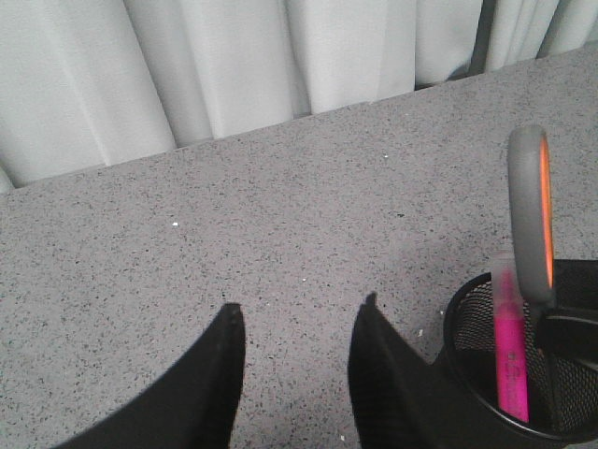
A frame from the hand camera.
Quick one: depth of point (360, 390)?
11.5 cm or so.
depth from camera for point (539, 354)
Depth: 26.6 cm.
Give an estimate of the distance between point (547, 254) and point (539, 354).
Around 11.7 cm, point to point.
I'd like to know the distance between point (360, 390) and point (177, 47).
Just about 37.2 cm.
What's the depth of point (82, 374) in this frame?
32.1 cm.
I need to know which is nearer the camera, point (547, 254) or point (347, 421).
It's point (547, 254).
